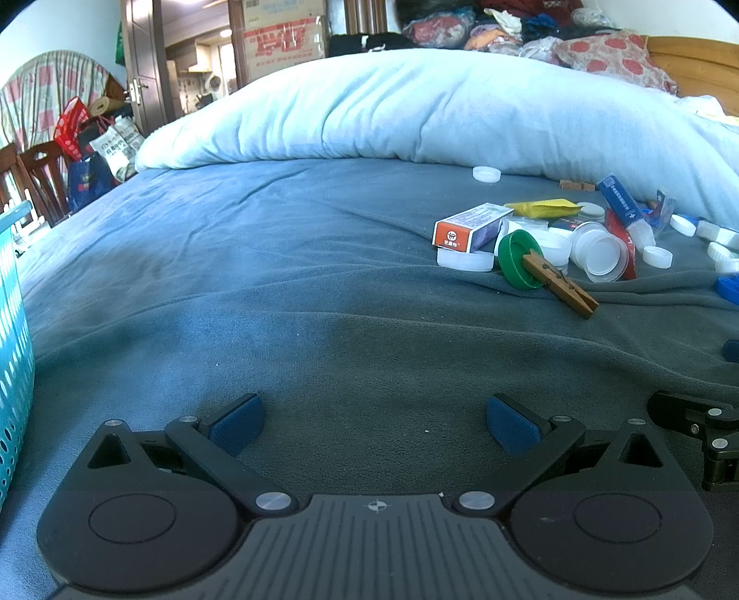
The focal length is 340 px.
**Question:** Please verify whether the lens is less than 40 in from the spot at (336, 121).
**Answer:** yes

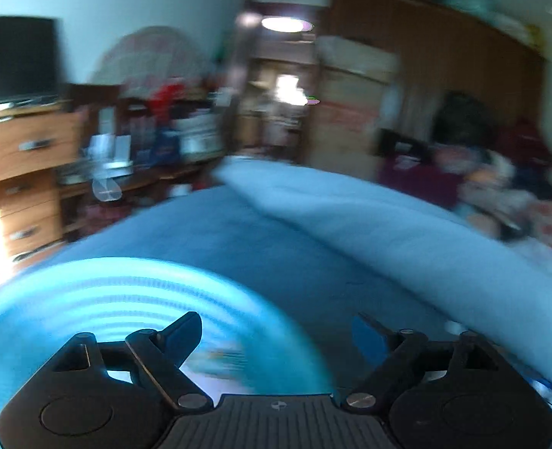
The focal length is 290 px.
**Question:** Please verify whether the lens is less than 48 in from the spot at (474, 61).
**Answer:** no

